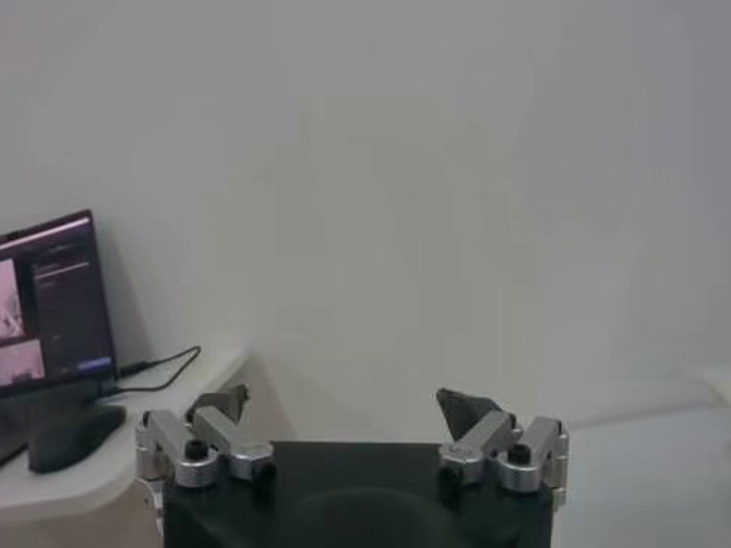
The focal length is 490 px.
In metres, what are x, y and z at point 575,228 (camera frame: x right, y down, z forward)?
(0.262, -0.057, 0.637)

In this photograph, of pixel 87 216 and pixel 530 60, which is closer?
pixel 530 60

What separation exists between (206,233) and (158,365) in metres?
0.214

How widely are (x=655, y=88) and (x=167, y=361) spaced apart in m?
0.739

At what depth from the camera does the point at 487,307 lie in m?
0.665

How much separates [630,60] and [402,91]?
0.267m

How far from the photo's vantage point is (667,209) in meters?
0.621

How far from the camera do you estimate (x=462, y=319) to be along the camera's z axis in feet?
2.202

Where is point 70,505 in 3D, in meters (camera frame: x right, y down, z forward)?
(-0.239, 0.188, 0.376)

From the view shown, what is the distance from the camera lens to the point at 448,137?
63.8cm

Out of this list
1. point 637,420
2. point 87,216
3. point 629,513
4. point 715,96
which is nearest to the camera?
point 629,513

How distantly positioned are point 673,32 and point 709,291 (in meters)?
0.309

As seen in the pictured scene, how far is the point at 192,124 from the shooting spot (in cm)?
67.5

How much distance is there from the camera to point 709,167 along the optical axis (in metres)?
0.609

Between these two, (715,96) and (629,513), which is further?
(715,96)

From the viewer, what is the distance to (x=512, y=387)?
67.6 cm

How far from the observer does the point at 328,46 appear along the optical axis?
2.094 feet
